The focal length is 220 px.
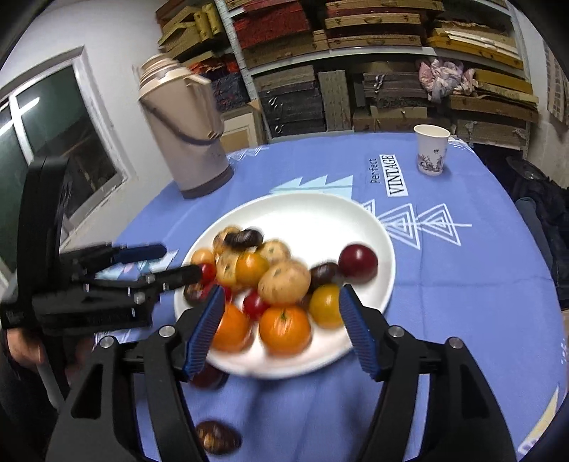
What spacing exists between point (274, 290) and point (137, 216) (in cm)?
55.9

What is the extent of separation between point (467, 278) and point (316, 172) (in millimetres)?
346

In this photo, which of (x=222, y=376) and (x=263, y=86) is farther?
(x=263, y=86)

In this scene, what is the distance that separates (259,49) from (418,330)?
1.465 m

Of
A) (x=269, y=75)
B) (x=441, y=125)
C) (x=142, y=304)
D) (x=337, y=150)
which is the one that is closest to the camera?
(x=142, y=304)

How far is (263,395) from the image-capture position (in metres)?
0.160

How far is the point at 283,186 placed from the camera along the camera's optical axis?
16.93 inches

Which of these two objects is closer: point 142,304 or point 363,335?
point 363,335

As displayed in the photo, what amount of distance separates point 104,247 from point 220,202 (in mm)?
300

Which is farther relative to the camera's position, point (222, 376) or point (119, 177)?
point (119, 177)

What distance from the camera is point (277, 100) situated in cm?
121.5

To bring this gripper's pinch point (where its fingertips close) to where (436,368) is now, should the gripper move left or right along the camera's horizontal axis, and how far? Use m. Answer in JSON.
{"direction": "right", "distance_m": 0.056}

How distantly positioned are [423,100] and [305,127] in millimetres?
785

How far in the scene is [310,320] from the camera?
0.660ft

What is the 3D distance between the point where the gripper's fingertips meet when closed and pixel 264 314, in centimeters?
6.3

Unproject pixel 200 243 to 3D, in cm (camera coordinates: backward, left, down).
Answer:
(-30.1, 11.7, 1.4)

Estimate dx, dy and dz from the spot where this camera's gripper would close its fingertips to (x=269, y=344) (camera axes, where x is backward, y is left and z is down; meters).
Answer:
(-0.038, 0.011, 0.057)

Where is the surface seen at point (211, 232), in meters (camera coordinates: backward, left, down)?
(-0.315, 0.104, -0.003)

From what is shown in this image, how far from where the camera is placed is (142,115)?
45.11 inches

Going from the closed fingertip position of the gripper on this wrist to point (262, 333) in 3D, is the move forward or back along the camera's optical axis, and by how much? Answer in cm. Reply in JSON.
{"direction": "forward", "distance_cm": 4.3}

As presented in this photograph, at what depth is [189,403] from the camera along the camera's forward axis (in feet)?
0.526

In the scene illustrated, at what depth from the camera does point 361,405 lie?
0.131 meters

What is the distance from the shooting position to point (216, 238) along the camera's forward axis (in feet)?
0.892

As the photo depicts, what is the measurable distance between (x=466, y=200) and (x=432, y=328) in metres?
0.235

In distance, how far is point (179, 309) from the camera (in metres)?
0.217

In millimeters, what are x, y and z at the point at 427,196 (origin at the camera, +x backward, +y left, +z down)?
(-293, -237, -60)

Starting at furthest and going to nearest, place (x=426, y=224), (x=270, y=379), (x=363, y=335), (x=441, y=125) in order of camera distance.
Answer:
(x=441, y=125), (x=426, y=224), (x=270, y=379), (x=363, y=335)
